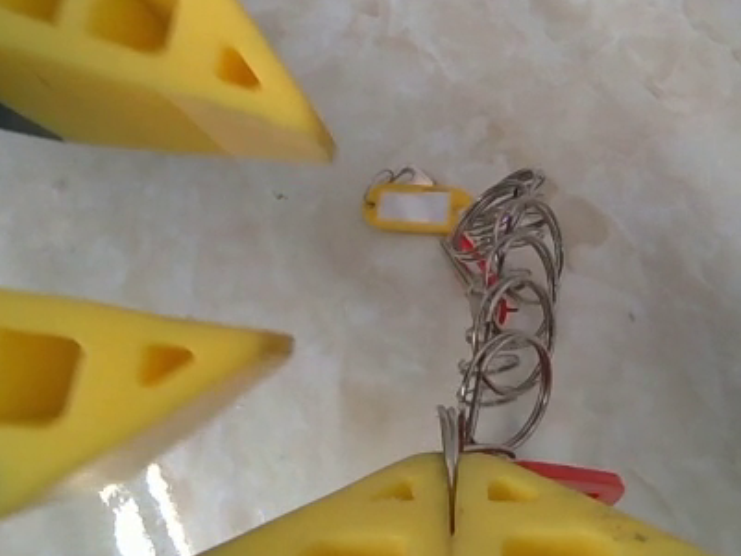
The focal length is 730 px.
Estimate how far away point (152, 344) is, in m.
0.086
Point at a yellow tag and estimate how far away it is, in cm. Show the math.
Position in the image: (416, 209)
Edges: (365, 205), (462, 212)
Size in pixels = sqrt((462 - 365)**2 + (212 - 205)**2) = 97 px
Actual size ~ 4.3 cm
Depth = focal length * actual size / size in pixels = 730 * 4.3 / 97 = 32.4 cm
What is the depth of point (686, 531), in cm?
26.0
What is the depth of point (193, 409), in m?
0.090
